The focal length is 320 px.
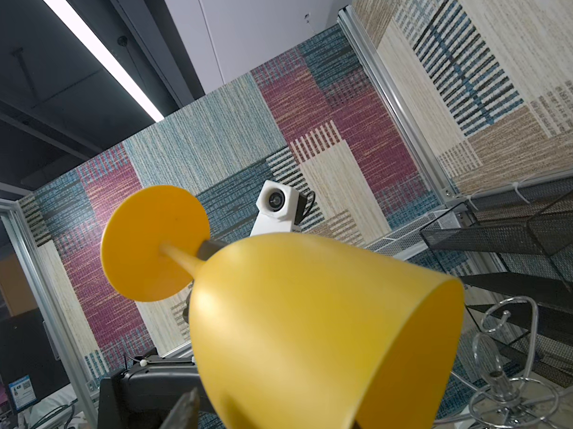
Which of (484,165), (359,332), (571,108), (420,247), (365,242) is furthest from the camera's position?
(365,242)

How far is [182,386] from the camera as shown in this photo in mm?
392

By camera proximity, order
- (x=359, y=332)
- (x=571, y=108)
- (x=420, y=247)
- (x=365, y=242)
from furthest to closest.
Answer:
1. (x=365, y=242)
2. (x=420, y=247)
3. (x=571, y=108)
4. (x=359, y=332)

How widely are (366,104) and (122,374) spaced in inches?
31.55

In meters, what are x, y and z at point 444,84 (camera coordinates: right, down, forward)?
(0.322, -0.250, 0.696)

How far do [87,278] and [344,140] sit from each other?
76.3 centimetres

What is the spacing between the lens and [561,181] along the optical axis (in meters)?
0.502

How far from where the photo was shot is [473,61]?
1.987ft

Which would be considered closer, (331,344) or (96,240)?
(331,344)

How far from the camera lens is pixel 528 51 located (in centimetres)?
51.2

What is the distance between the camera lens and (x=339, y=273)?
0.309ft

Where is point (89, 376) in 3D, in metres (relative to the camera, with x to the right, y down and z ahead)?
(-0.513, 0.393, 0.767)

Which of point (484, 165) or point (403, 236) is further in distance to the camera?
point (403, 236)

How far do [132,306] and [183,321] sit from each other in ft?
0.456

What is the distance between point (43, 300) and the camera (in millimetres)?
755

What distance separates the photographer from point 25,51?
242.1 cm

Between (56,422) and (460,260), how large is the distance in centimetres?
118.2

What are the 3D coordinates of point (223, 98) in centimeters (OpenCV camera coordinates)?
(-17.6, -29.2, 85.8)

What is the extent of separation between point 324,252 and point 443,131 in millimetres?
773

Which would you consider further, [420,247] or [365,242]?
[365,242]

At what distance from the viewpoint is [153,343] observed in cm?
78.5

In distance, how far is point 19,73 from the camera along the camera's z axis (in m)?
2.532

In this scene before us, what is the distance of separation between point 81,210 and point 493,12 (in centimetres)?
95.3
